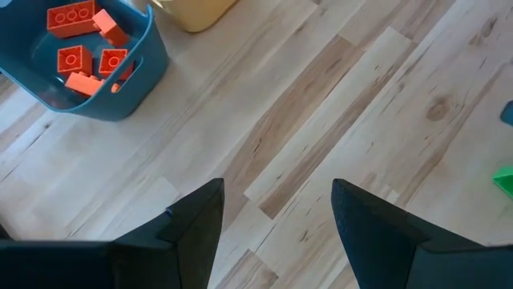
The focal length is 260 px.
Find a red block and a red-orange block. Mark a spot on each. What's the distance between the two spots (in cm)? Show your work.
Red block: at (113, 55), depth ≈ 33.2 cm
Red-orange block: at (70, 22), depth ≈ 34.4 cm
Gap in the image plane ≈ 8.2 cm
Depth gap = 34.4 - 33.2 = 1.2 cm
Straight-line distance = sqrt(gap in the image plane^2 + depth gap^2) = sqrt(8.2^2 + 1.2^2) = 8.3 cm
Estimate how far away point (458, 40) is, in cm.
31.8
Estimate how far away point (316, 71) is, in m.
0.32
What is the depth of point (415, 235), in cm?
6.3
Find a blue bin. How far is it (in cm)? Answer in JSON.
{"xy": [29, 45], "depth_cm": 34.8}
